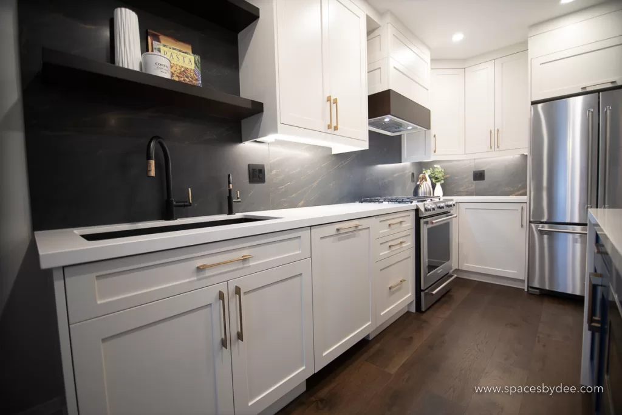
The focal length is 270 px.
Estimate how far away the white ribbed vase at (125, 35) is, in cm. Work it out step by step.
Opposite edges: (127, 8), (128, 68)
True size ≈ 26.3 cm
Size in the image = √((128 − 127)² + (68 − 8)²) = 60 px
Distance from the camera = focal length × true size / size in the image = 270 × 26.3 / 60 = 118.3 cm
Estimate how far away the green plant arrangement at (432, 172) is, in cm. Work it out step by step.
Opposite edges: (423, 172), (444, 172)
True size ≈ 26.6 cm
Size in the image = 444 − 423 = 21 px
Distance from the camera = focal length × true size / size in the image = 270 × 26.6 / 21 = 342.0 cm
